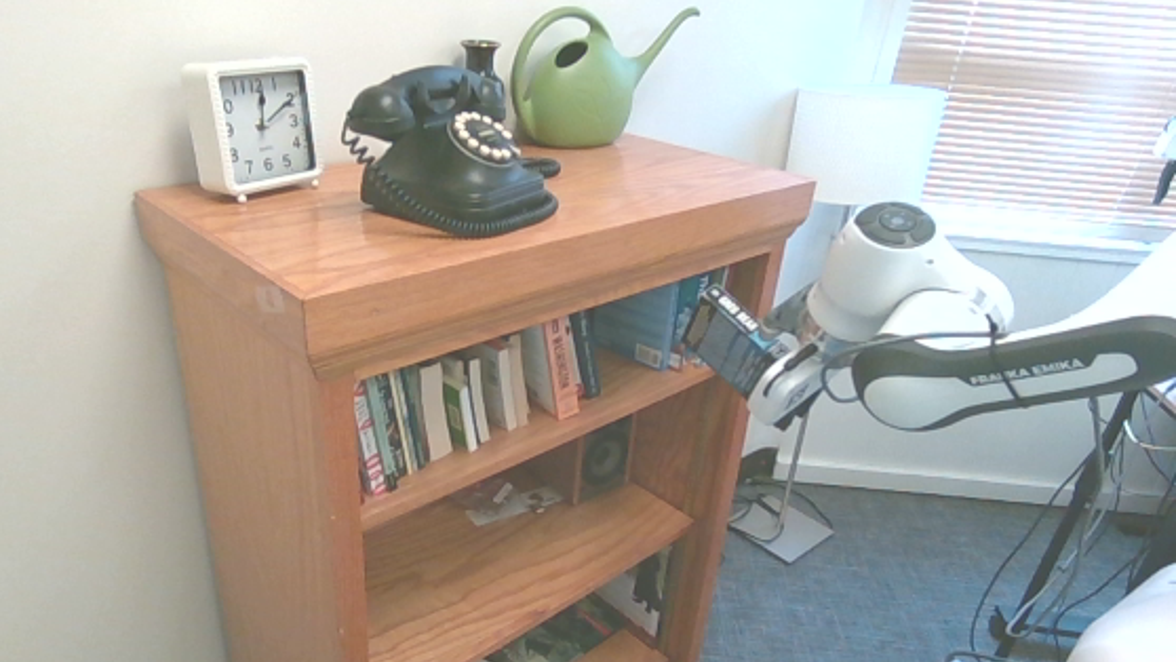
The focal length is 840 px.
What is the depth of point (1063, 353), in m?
0.64
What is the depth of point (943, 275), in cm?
76.9
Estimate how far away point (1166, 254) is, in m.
0.62
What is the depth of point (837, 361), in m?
0.89
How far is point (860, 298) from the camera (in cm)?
80.9
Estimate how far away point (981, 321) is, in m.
0.76
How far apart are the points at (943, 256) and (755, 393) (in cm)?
23.6
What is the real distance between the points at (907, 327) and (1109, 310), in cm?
15.8
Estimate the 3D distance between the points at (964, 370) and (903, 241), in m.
0.14
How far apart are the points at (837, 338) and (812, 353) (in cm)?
3.5
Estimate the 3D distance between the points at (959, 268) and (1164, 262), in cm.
17.0
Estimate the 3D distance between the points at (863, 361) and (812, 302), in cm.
12.5
